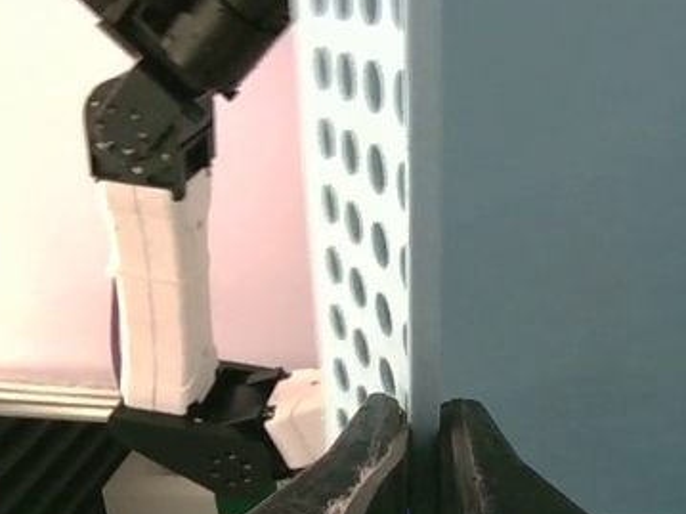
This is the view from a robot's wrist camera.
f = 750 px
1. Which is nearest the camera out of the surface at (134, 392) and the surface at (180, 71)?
surface at (180, 71)
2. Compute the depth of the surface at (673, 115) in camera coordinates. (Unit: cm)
19.8
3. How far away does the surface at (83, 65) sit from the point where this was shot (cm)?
89.3
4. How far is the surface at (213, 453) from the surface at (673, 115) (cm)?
45.5
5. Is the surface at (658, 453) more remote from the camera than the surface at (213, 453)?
Nope
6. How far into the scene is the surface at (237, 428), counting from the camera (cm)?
56.1
